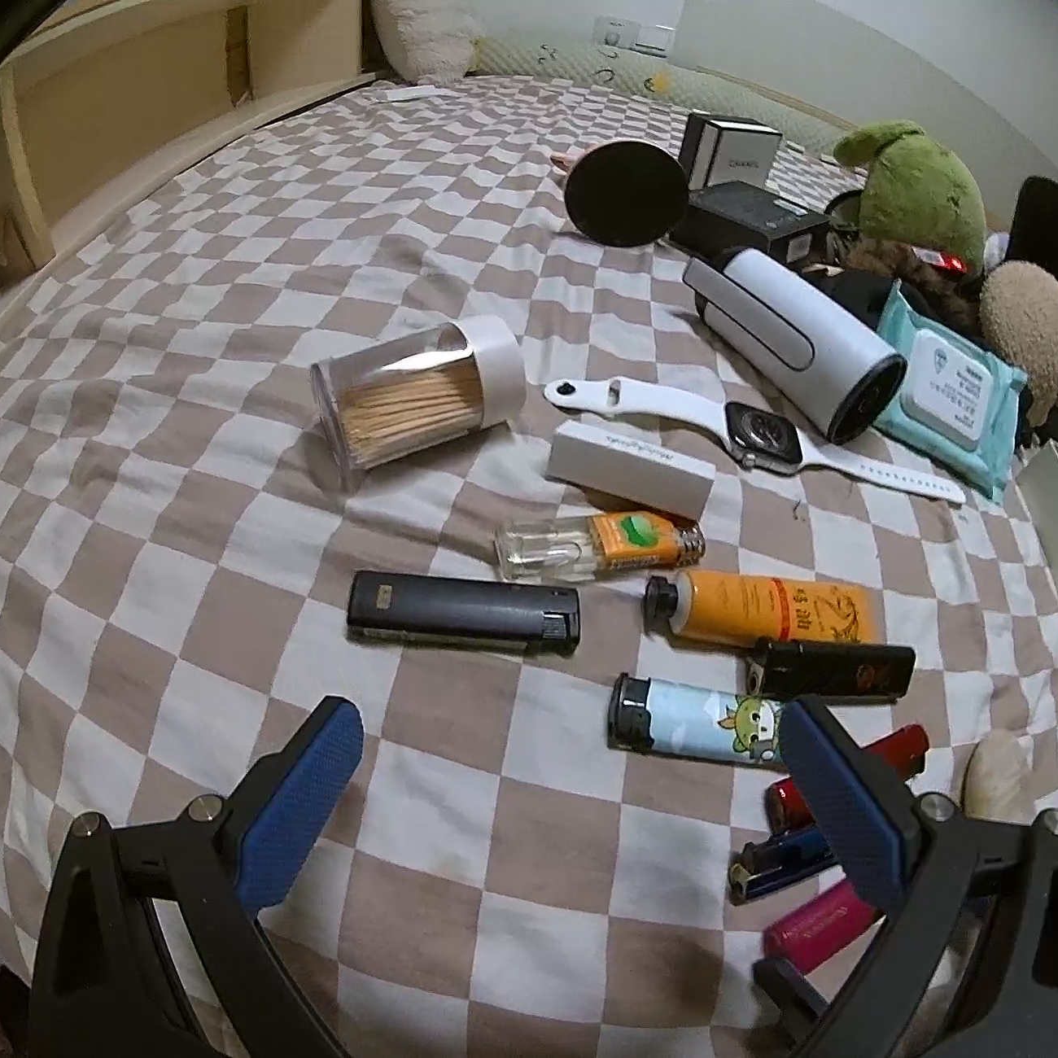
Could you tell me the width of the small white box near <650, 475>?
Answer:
About 2.4 cm
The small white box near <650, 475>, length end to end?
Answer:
About 6.4 cm
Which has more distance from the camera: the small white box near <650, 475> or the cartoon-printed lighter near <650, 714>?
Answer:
The small white box
